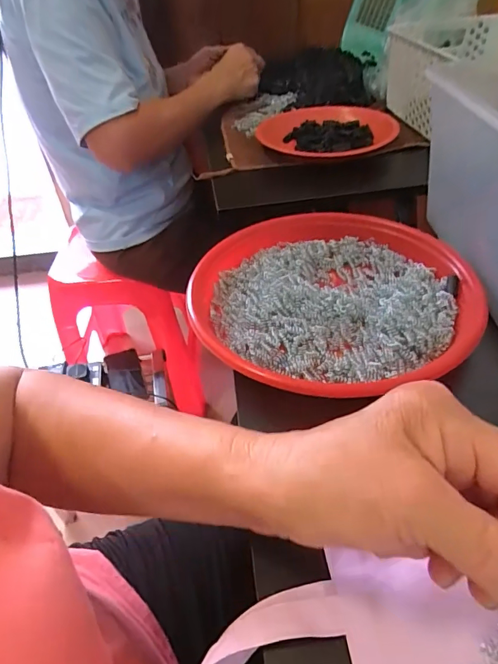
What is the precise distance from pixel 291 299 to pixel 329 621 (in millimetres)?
243

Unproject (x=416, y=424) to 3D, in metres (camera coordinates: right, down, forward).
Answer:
(0.065, 0.036, 0.172)

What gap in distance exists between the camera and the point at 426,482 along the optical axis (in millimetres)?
161

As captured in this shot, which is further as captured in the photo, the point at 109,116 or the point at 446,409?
the point at 109,116

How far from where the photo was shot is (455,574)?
194 mm

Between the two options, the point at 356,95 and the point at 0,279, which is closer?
the point at 356,95

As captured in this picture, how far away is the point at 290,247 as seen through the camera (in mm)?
454

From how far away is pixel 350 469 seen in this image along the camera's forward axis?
17.0 cm

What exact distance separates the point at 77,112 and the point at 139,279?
36.3 centimetres

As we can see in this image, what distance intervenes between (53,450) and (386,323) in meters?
0.263

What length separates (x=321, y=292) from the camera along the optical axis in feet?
1.294

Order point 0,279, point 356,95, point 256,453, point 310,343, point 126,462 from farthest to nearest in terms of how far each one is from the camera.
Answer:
point 0,279 > point 356,95 > point 310,343 > point 126,462 > point 256,453

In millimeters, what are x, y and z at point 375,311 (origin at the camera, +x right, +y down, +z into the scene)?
(106, -16, 374)

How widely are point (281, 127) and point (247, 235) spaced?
336 millimetres

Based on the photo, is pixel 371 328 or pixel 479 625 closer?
pixel 479 625

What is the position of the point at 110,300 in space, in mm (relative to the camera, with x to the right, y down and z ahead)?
(-337, -77, 1060)

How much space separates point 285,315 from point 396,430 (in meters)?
0.210

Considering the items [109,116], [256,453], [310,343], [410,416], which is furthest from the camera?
[109,116]

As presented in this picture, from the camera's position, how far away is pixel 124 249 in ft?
2.918

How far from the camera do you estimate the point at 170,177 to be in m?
0.868

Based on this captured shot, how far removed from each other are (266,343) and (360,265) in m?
0.145

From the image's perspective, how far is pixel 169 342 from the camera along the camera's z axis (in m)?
1.161

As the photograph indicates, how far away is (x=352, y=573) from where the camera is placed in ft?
0.752
